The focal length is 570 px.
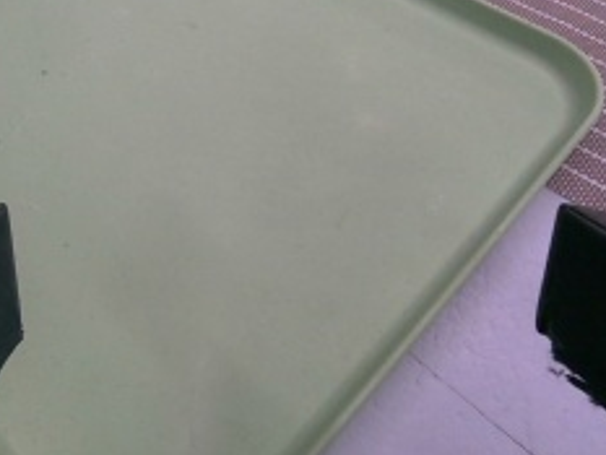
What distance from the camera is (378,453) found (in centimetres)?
17.8

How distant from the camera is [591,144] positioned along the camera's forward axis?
24.0 cm

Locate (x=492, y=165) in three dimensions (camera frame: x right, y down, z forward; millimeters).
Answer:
(72, -25, 229)

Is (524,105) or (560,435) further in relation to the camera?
(524,105)

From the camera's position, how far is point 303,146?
0.230 meters

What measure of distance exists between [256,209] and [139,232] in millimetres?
45

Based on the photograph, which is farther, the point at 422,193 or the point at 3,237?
the point at 422,193

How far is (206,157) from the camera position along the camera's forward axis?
22.5cm

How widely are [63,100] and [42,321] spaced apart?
104mm

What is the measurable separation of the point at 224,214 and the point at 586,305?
13.9 cm

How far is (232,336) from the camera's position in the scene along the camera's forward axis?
7.44 inches

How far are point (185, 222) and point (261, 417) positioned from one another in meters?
0.075

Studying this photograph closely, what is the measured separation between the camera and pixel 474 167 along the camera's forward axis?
228mm

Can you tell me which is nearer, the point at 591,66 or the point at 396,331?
the point at 396,331

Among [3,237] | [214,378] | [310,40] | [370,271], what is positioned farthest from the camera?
[310,40]

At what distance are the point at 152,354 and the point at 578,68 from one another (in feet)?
0.672

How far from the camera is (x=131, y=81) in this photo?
0.801 ft

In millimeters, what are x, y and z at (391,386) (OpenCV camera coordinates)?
(27, 50, 188)

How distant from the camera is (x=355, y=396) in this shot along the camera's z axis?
175 millimetres

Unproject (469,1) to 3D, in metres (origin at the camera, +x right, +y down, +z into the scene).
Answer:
(0.075, -0.103, 0.263)

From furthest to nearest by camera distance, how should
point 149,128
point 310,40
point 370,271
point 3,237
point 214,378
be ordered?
1. point 310,40
2. point 149,128
3. point 370,271
4. point 214,378
5. point 3,237

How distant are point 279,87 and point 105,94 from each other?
0.078 meters

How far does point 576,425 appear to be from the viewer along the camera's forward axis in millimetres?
186
